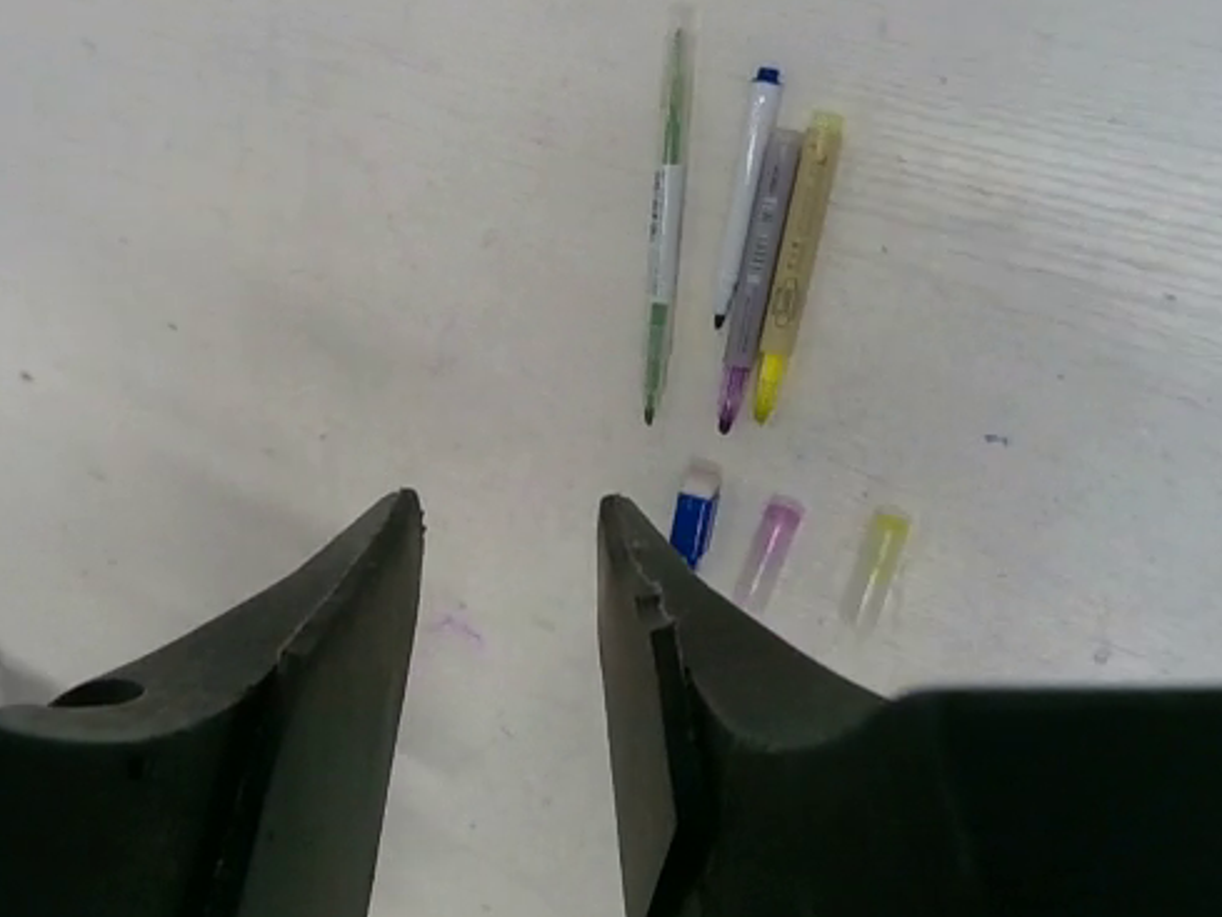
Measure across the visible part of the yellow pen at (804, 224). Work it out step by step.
True size: about 10.5 cm
Edges: (760, 421), (829, 114)
Size in pixels = sqrt((829 - 760)^2 + (421 - 114)^2) = 315 px
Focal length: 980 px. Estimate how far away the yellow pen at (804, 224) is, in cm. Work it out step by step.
Distance = focal length * true size / size in pixels = 980 * 10.5 / 315 = 32.7 cm
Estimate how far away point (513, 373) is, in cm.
38.6
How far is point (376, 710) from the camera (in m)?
0.12
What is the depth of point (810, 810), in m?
0.05
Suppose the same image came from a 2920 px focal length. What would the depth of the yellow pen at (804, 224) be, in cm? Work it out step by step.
Distance = focal length * true size / size in pixels = 2920 * 10.5 / 315 = 97.3 cm
